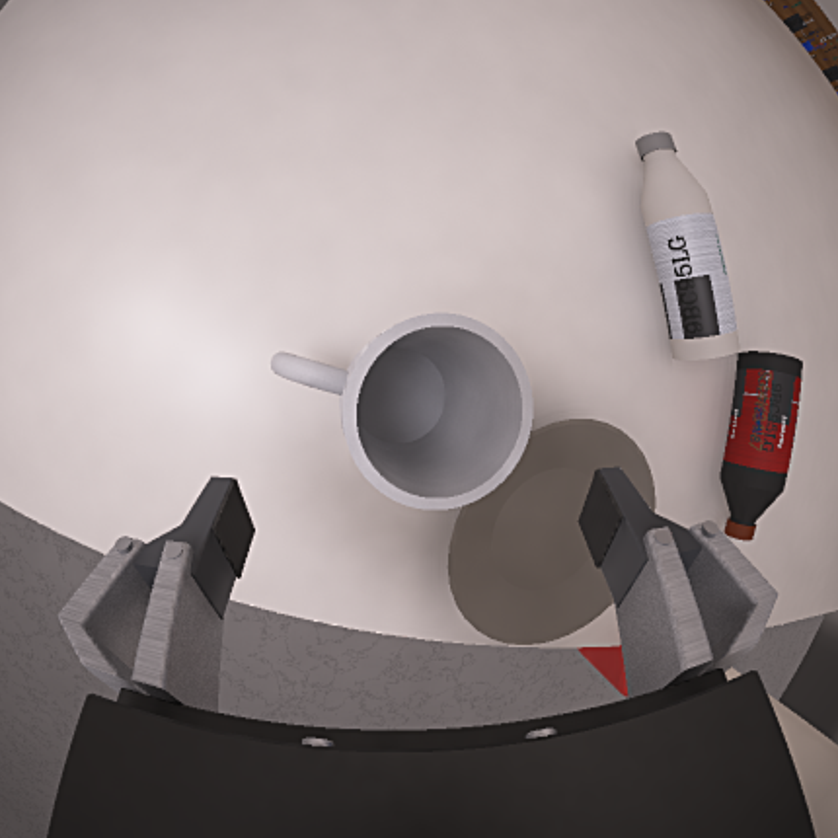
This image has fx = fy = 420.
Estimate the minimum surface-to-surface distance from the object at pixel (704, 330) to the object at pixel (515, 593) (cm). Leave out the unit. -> 7.1
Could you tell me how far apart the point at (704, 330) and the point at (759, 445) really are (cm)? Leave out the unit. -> 11.9
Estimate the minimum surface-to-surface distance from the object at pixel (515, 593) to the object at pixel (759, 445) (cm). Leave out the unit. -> 9.2
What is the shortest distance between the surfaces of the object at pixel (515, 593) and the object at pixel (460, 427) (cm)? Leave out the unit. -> 2.6
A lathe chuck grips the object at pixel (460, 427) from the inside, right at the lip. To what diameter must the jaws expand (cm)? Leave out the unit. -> 6.2
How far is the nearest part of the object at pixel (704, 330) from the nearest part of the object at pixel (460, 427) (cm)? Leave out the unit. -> 16.3
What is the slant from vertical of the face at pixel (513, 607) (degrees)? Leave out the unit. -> 60
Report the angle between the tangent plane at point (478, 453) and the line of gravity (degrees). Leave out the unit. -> 1
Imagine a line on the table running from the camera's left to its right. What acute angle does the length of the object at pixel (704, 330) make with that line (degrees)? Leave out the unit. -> 77
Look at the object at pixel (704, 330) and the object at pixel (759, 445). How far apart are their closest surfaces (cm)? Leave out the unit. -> 4.0
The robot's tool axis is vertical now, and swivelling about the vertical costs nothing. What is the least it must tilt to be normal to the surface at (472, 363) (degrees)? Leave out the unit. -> 88
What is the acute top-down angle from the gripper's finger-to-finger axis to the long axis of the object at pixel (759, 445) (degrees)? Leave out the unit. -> 80
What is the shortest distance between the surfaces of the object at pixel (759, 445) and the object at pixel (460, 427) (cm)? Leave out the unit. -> 24.6
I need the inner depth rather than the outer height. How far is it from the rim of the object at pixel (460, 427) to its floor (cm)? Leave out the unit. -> 8.5
